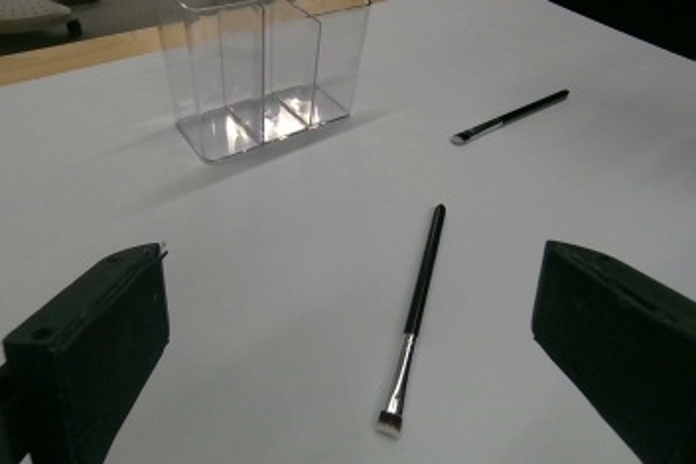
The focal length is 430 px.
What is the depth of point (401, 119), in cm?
34.6
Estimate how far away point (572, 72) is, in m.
0.425
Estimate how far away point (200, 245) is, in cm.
24.5
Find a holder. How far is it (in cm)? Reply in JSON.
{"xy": [263, 64], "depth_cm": 25.4}
